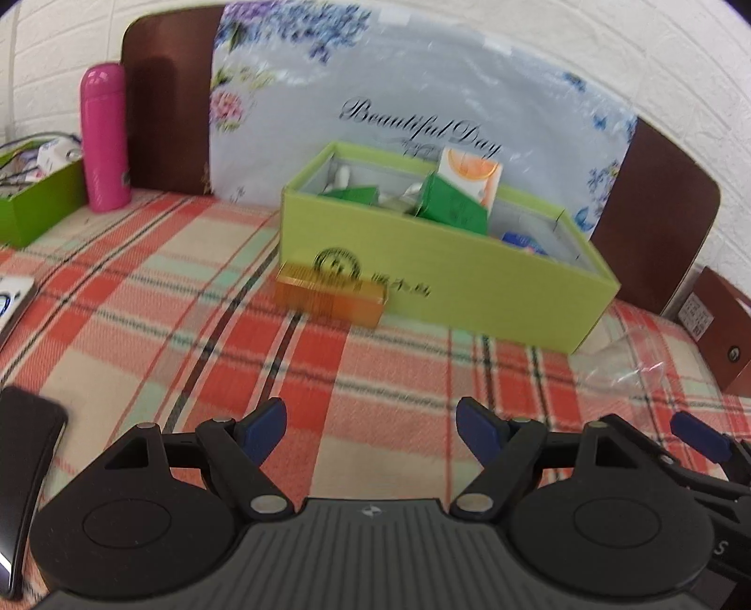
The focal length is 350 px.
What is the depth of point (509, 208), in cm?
35.8
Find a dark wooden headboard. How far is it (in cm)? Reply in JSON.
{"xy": [658, 217], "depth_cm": 32.9}
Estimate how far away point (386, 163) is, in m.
0.35
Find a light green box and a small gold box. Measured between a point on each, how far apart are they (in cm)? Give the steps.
Light green box: pixel (457, 278), depth ≈ 25.4 cm
Small gold box: pixel (311, 291), depth ≈ 25.2 cm
Gap in the image plane ≈ 10.9 cm
Depth gap = 25.4 - 25.2 = 0.2 cm
Distance = √(gap in the image plane² + depth gap²) = √(10.9² + 0.2²) = 10.9 cm
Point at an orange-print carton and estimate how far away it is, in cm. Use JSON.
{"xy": [473, 174], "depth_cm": 32.6}
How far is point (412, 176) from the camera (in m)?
0.35
